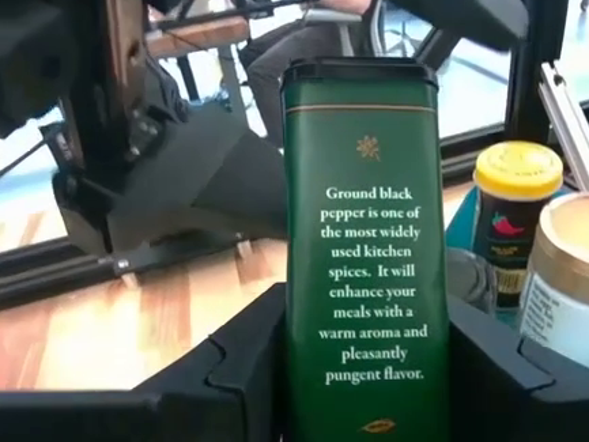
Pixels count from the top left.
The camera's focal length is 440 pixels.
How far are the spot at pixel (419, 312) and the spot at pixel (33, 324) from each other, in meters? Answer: 0.410
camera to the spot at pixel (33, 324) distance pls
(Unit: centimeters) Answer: 39.1
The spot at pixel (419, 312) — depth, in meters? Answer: 0.074
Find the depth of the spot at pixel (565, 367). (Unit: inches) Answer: 2.5
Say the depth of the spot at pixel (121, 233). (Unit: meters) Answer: 0.141
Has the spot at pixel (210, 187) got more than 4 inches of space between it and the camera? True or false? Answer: True.
